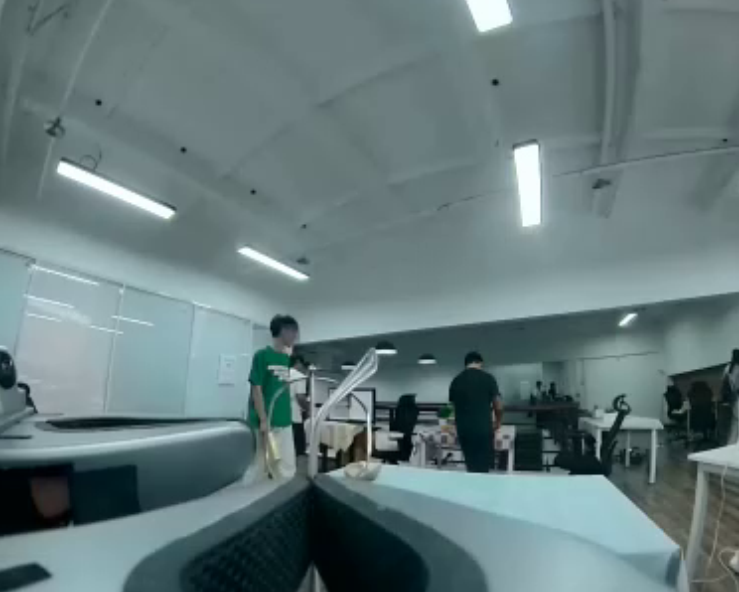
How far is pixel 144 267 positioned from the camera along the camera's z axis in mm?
3191

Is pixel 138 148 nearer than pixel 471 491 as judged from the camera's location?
No

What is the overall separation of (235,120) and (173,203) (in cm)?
161.7

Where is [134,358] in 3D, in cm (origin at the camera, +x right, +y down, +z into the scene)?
(-278.6, 69.7, 283.7)

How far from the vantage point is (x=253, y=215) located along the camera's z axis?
3683 millimetres

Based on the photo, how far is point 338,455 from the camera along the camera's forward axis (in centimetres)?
353.7

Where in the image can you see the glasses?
[344,390]

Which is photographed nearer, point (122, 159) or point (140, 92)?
point (140, 92)

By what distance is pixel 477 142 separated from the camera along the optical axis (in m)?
2.969

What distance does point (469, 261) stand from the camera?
168.53 inches

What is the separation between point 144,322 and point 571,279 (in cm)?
537.1

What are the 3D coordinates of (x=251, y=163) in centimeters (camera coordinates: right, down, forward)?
(-129.7, -155.0, 315.8)

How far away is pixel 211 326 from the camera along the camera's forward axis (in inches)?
154.54

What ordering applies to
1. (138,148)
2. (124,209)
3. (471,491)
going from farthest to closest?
(124,209) > (138,148) > (471,491)

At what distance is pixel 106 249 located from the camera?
278.1 centimetres

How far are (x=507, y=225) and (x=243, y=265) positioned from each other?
4.056 metres

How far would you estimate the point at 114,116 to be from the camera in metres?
2.119

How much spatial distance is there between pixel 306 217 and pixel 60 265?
3.238 meters
